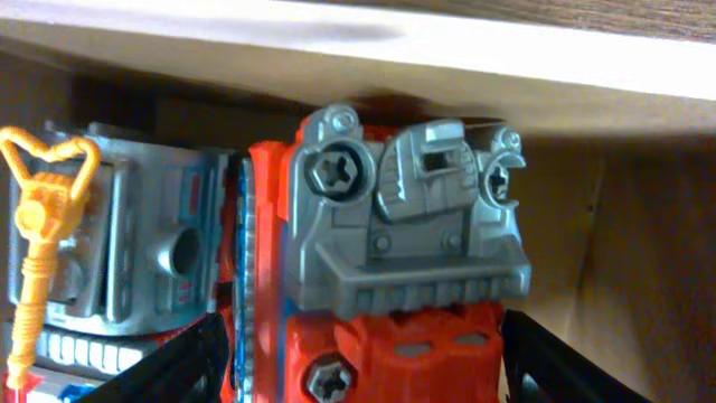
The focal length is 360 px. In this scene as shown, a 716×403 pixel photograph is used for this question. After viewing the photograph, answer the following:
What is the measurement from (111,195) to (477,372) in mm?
94

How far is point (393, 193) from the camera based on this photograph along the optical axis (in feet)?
0.260

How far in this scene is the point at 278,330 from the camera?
8.9 cm

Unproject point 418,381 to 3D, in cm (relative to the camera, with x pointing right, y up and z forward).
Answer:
(1.4, -3.8, 7.7)

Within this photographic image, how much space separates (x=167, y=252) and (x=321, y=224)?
4.3 cm

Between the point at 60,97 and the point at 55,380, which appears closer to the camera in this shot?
the point at 55,380

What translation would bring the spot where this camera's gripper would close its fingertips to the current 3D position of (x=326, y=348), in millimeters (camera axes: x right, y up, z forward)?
(-6, 1, -13)

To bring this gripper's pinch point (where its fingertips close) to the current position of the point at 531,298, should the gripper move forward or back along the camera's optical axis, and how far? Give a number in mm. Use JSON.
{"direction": "forward", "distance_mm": 46}

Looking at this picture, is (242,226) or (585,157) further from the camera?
(585,157)

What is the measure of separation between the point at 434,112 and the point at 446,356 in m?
0.057

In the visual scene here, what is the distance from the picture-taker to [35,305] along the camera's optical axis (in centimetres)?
8.2

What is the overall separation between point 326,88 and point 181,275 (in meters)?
0.061

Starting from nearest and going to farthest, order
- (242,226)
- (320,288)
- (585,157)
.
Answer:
(320,288) → (242,226) → (585,157)

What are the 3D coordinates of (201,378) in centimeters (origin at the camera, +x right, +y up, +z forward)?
(-3.5, -4.1, 8.3)

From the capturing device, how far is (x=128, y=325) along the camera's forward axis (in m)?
0.089

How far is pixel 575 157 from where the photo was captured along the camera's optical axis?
13.4cm

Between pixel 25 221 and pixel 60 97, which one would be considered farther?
pixel 60 97

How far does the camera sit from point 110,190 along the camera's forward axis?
0.280 feet

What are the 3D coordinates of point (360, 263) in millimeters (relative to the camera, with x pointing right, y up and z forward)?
(1, -14, 79)

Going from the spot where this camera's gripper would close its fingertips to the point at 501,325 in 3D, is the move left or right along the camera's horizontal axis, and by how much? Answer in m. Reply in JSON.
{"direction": "right", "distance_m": 0.037}

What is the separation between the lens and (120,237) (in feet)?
0.283

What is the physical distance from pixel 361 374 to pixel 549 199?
10.1cm

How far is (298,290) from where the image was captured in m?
0.078

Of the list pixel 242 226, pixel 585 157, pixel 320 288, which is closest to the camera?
pixel 320 288

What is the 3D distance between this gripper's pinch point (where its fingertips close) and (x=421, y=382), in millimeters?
23

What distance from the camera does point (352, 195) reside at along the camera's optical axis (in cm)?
7.9
